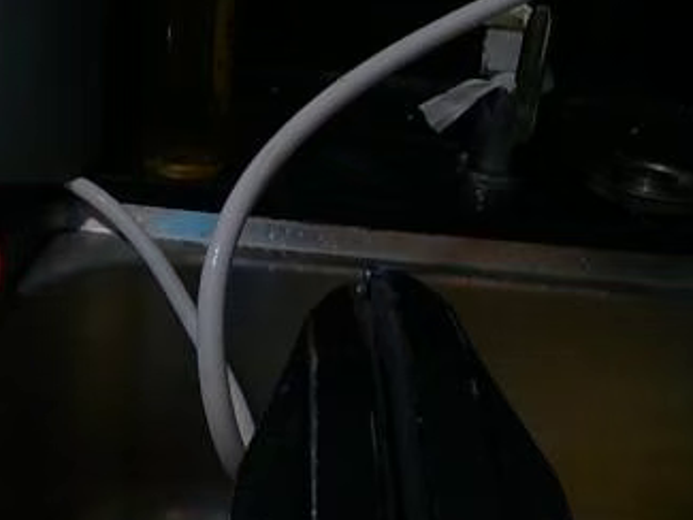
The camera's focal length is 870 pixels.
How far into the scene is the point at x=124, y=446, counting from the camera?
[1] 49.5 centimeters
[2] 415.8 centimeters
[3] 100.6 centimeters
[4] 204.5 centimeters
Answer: 1
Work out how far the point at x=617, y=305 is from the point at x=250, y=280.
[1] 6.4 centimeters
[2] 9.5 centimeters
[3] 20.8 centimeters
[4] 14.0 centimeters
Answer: 3
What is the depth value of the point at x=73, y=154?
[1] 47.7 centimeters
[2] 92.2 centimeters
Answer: 1
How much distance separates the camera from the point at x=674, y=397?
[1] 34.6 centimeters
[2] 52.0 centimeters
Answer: 2
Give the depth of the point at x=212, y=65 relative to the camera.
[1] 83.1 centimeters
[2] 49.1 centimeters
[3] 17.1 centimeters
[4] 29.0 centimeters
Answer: 2
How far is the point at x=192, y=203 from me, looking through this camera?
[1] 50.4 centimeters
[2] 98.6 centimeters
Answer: 1
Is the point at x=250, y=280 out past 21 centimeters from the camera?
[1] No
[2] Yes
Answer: 2
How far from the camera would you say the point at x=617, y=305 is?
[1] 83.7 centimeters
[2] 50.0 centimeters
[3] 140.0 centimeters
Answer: 2
